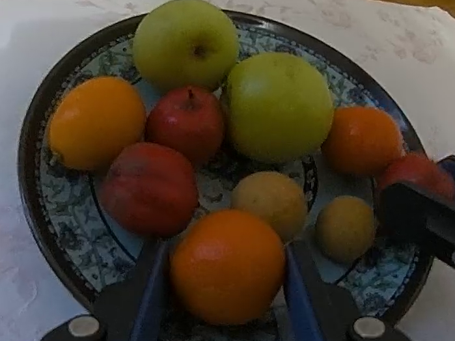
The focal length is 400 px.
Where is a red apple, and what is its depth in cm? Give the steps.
Location: (187, 119)
Edge pixels: (156, 104), (223, 140)
Apparent size = sqrt((223 - 156)^2 + (140 - 104)^2) = 76 px
Real size ≈ 2.7 cm
Distance = focal length * real size / apparent size = 400 * 2.7 / 76 = 14.2 cm
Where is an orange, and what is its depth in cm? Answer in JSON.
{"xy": [226, 266], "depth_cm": 10.5}
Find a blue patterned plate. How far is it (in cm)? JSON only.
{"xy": [89, 251], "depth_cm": 12.4}
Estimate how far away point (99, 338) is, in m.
0.072
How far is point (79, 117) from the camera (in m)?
0.127
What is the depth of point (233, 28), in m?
0.161
